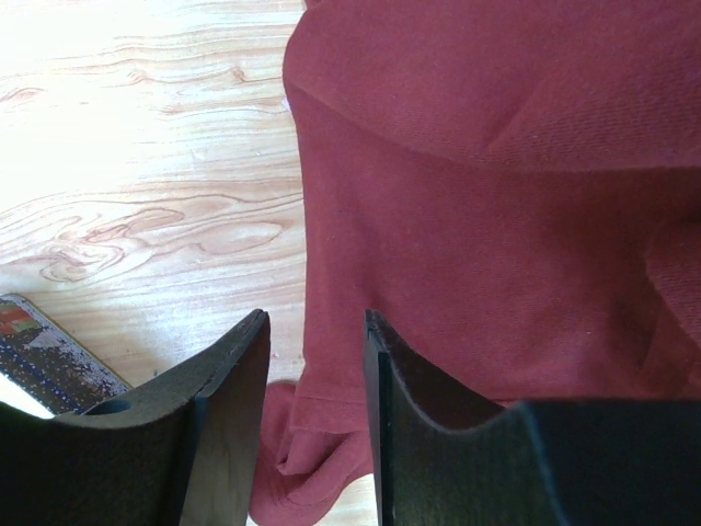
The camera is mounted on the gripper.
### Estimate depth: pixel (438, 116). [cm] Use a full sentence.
The z-distance from the camera to pixel (438, 116) is 12.9 cm.

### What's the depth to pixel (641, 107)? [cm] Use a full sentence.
The camera is separated from pixel (641, 107) by 8.4 cm.

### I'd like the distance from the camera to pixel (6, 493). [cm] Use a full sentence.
Pixel (6, 493) appears at a camera distance of 3.5 cm.

